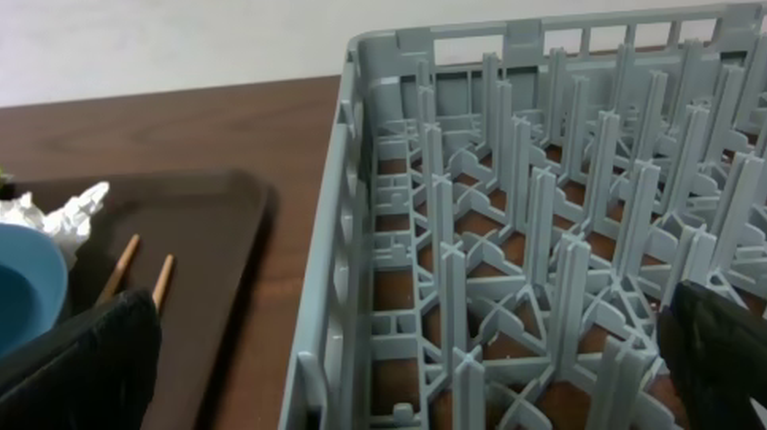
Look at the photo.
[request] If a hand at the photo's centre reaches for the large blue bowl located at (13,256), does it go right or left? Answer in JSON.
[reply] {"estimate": "left"}
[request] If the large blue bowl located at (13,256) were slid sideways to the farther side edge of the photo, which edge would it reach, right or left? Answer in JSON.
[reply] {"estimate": "right"}
